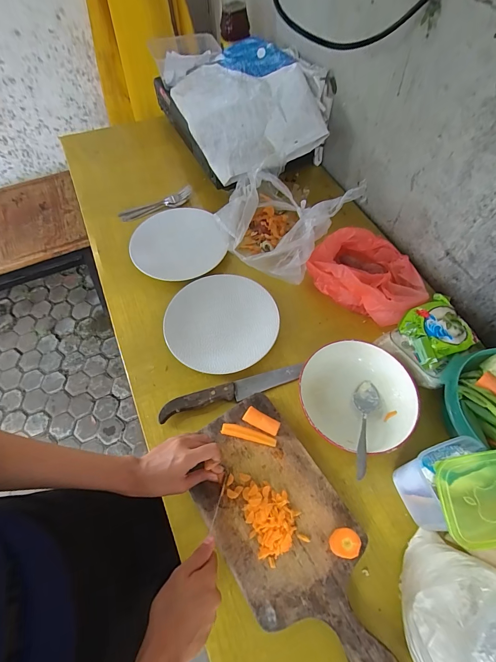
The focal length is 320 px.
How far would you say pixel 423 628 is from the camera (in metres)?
0.33

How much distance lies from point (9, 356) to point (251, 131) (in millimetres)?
1391

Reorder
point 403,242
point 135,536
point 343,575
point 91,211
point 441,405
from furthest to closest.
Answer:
point 91,211
point 403,242
point 441,405
point 135,536
point 343,575

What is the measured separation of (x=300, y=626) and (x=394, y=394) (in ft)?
1.07

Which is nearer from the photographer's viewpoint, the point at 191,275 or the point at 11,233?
the point at 191,275

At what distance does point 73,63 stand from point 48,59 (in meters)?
0.07

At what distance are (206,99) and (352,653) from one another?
3.309 feet

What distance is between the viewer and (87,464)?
37.8 centimetres

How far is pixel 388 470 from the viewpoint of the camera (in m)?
0.48

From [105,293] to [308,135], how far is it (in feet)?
1.73

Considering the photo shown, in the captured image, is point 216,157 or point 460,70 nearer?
point 460,70

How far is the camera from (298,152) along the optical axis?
27.35 inches

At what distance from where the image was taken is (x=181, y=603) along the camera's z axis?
1.084ft

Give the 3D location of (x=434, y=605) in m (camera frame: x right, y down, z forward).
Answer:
(0.191, 0.280, 0.328)

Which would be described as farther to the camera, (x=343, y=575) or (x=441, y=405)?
(x=441, y=405)

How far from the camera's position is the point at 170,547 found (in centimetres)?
44.7

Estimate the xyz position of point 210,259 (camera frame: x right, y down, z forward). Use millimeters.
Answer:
(-75, -142, 635)

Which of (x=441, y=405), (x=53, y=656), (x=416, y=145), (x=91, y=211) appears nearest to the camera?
(x=53, y=656)

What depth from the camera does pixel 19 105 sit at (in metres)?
1.07

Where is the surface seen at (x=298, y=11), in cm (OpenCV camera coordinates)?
(10.0, -62.9, 63.3)

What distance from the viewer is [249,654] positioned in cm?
38.1

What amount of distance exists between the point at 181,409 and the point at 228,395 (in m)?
0.08

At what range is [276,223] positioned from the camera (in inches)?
27.46
